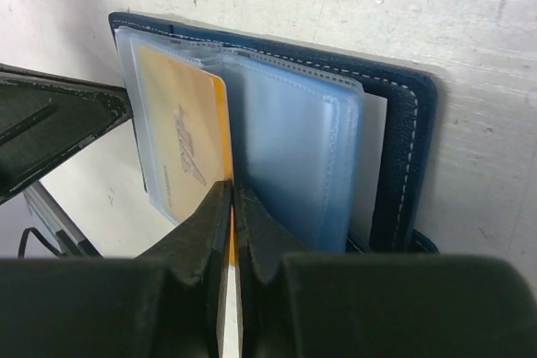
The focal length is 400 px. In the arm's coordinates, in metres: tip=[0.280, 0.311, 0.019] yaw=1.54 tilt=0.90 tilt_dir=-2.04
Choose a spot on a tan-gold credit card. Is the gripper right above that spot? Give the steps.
Tan-gold credit card: at (184, 99)
Spot straight below the gripper: (254, 179)
Gap right in the image ≈ -0.025 m
Gap up in the image ≈ 0.029 m
Image right, in the arm's axes = (cos(yaw), sin(yaw)) = (cos(1.54), sin(1.54)) = (0.031, 1.000)
Image up, in the arm's axes = (-sin(yaw), cos(yaw)) = (-1.000, 0.031)
Move = gap right × image right + gap up × image up = -0.025 × (0.031, 1.000) + 0.029 × (-1.000, 0.031) = (-0.030, -0.024) m
New position = tip + move = (0.280, 0.311) + (-0.030, -0.024) = (0.250, 0.287) m
Distance to move = √((-0.030)² + (-0.024)²) = 0.038 m
Lined up (within 0.02 m)? 0.038 ≥ 0.02, so no
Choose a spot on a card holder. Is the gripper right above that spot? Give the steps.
Card holder: at (393, 82)
Spot straight below the gripper: (254, 179)
Gap right in the image ≈ 0.049 m
Gap up in the image ≈ 0.057 m
Image right, in the arm's axes = (cos(yaw), sin(yaw)) = (cos(1.54), sin(1.54)) = (0.031, 1.000)
Image up, in the arm's axes = (-sin(yaw), cos(yaw)) = (-1.000, 0.031)
Move = gap right × image right + gap up × image up = 0.049 × (0.031, 1.000) + 0.057 × (-1.000, 0.031) = (-0.055, 0.051) m
New position = tip + move = (0.280, 0.311) + (-0.055, 0.051) = (0.225, 0.362) m
Distance to move = √((-0.055)² + 0.051²) = 0.075 m
Lined up (within 0.02 m)? 0.075 ≥ 0.02, so no
